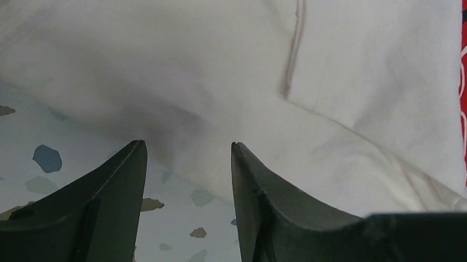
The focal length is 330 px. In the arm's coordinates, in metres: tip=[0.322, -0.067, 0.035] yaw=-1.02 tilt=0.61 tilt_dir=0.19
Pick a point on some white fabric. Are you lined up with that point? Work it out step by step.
White fabric: at (153, 33)
Spot straight below the gripper: (177, 128)
Error right in the picture ≈ -0.011 m
Error up in the picture ≈ 0.050 m
Picture right, in the arm's axes = (cos(yaw), sin(yaw)) = (cos(-1.02), sin(-1.02)) = (0.523, -0.852)
Picture up, in the arm's axes = (-sin(yaw), cos(yaw)) = (0.852, 0.523)
Move = error right × picture right + error up × picture up = -0.011 × (0.523, -0.852) + 0.050 × (0.852, 0.523) = (0.037, 0.036) m
Target = tip + move = (0.322, -0.067) + (0.037, 0.036) = (0.359, -0.031) m
Length of the move = √(0.037² + 0.036²) = 0.052 m
Lined up (within 0.02 m)? 0.052 ≥ 0.02, so no
